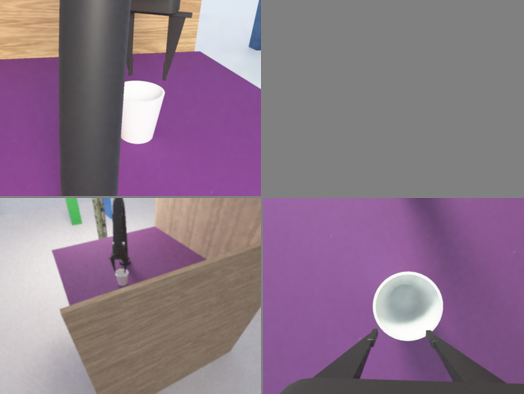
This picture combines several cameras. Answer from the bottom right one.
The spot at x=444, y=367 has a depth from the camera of 25.9 centimetres.
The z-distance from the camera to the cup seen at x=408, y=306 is 24.6 centimetres.
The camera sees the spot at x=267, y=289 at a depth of 25.6 centimetres.
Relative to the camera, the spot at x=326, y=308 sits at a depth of 25.5 centimetres.
